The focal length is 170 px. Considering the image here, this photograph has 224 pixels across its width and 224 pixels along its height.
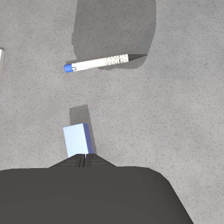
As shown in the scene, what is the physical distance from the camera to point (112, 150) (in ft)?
0.86

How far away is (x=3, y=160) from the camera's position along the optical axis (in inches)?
10.71

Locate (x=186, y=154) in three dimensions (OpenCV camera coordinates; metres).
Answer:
(0.106, 0.061, 0.255)

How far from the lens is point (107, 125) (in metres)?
0.27

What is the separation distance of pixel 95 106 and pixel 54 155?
100 millimetres

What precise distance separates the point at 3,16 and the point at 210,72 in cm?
34.7

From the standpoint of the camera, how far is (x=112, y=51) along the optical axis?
274mm

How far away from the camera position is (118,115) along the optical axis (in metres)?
0.27

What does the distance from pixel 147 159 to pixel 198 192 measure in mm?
82

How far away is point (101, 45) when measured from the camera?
277mm

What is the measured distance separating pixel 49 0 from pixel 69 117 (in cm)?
19.8

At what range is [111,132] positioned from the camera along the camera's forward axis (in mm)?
264

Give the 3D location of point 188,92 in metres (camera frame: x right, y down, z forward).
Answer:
(0.112, -0.028, 0.262)

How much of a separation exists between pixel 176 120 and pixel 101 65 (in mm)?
137

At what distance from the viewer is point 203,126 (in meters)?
0.26

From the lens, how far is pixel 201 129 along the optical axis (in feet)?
0.84

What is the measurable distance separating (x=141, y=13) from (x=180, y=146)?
21.2 cm

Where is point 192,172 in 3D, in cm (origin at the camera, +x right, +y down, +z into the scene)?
(11.4, 8.5, 25.2)
